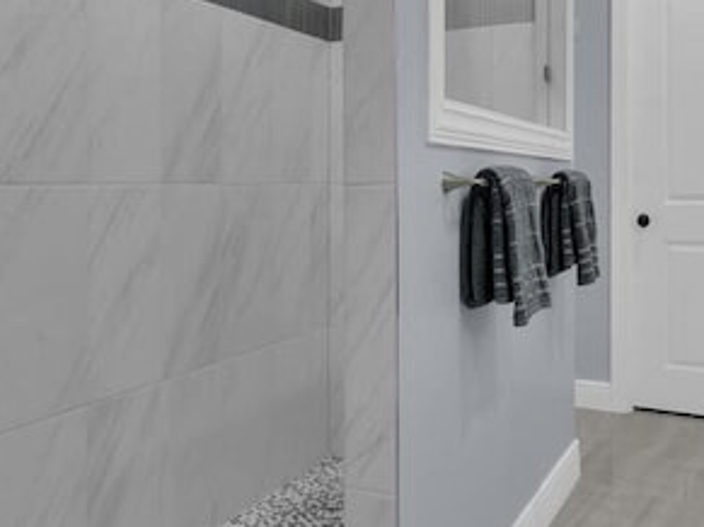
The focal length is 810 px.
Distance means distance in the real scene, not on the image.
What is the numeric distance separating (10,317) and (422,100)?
3.42ft

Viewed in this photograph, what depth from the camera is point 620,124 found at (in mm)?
3501

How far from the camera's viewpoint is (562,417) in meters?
2.68

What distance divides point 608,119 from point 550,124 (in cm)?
118

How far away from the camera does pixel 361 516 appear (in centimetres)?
155

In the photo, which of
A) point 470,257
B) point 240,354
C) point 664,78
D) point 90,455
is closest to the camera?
point 470,257

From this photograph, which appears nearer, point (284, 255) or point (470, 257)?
point (470, 257)

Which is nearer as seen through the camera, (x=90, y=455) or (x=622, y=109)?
(x=90, y=455)

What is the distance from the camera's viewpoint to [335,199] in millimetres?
3099

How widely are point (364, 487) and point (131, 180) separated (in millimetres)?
1095

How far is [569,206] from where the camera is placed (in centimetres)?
236

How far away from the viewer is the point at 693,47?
11.0 ft

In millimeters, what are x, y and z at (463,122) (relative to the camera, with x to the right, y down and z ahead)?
(250, -316, 1752)

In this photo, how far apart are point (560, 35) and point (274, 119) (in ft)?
3.32

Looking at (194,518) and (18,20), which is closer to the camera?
(18,20)

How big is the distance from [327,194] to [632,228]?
1.44 metres

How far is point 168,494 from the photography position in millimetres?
2377

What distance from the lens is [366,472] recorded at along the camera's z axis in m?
1.54

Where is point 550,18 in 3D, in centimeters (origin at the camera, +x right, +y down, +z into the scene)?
(66, -81, 255)

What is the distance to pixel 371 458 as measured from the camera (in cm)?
153

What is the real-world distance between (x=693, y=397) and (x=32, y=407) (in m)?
2.75

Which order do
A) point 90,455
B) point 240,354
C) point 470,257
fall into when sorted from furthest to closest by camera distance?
1. point 240,354
2. point 90,455
3. point 470,257

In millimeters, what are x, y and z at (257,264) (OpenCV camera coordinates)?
(-303, -5, 2709)
